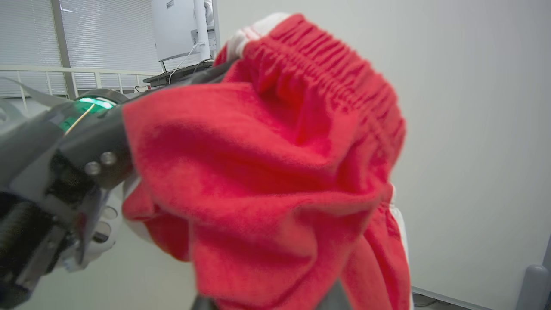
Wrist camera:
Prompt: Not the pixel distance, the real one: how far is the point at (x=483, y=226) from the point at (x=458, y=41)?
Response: About 17.7 inches

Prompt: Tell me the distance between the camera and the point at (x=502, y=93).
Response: About 16.9 inches

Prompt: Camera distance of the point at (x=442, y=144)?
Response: About 20.2 inches

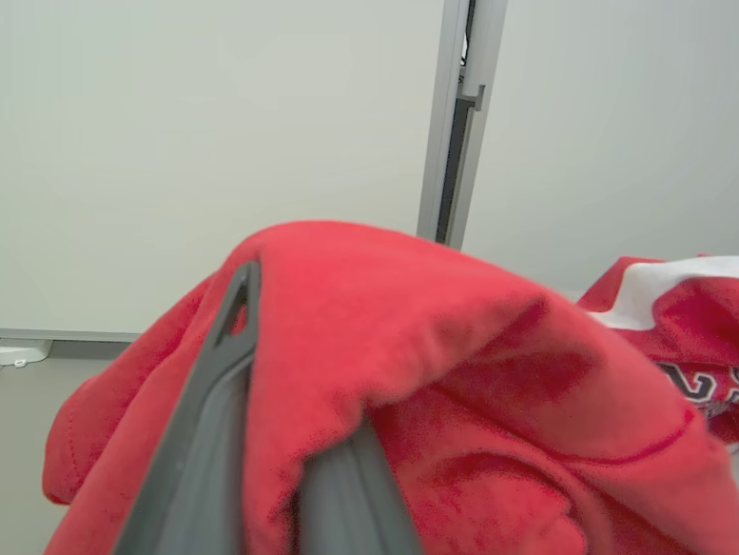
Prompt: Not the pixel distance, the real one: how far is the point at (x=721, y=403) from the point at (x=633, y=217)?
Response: About 21.9 inches

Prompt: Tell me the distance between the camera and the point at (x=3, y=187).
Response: About 24.5 inches

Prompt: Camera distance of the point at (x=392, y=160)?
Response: About 26.7 inches

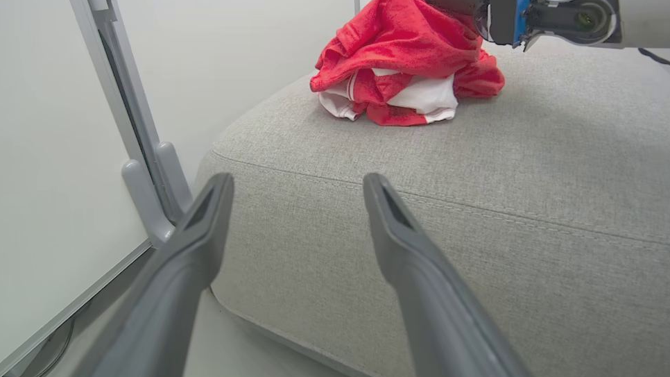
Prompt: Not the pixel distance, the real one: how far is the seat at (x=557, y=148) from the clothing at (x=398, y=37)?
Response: About 6.3 inches

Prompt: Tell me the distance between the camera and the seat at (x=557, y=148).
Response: About 10.9 inches

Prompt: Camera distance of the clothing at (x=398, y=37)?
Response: About 12.0 inches

